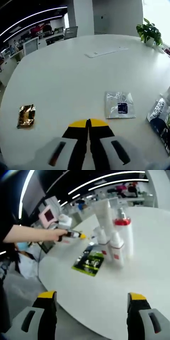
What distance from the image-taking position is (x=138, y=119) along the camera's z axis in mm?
106

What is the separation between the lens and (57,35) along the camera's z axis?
1.713 m

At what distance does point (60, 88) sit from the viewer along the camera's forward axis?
18.3 centimetres

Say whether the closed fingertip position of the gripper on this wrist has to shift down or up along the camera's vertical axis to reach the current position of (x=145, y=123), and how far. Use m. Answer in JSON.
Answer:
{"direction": "down", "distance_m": 0.026}

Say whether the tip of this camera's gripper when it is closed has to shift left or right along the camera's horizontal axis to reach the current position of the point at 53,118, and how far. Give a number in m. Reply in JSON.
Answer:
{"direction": "left", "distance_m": 0.063}

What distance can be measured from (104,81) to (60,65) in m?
0.177

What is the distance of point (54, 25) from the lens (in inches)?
136.88

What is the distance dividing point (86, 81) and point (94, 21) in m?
3.737

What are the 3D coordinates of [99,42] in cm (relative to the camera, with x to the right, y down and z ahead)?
(10.2, -30.7, 46.8)

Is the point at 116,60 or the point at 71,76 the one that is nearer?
the point at 71,76

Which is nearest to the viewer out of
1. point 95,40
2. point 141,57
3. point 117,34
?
point 141,57

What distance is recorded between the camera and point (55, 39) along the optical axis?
1942 mm

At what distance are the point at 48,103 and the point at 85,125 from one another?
108 mm

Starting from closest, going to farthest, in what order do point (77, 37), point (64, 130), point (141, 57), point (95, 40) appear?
point (64, 130) → point (141, 57) → point (95, 40) → point (77, 37)

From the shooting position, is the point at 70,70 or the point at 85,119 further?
the point at 70,70

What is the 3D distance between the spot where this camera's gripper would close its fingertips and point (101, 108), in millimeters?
34

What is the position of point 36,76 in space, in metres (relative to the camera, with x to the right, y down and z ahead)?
(-0.184, -0.034, 0.240)

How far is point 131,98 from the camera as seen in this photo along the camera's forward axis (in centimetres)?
14.1

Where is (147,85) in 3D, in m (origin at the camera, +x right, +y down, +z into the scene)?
(0.181, 0.002, 0.160)

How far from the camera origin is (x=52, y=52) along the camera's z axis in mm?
398

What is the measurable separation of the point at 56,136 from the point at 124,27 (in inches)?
116.14

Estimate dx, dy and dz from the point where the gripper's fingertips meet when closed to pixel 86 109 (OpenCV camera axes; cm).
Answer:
(0.3, -0.2, 1.3)

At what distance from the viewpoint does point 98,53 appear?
311 mm

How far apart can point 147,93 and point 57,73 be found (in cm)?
27.4

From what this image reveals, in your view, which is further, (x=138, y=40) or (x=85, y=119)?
(x=138, y=40)

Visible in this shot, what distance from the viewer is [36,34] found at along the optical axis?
95.86 inches

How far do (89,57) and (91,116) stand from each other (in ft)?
0.774
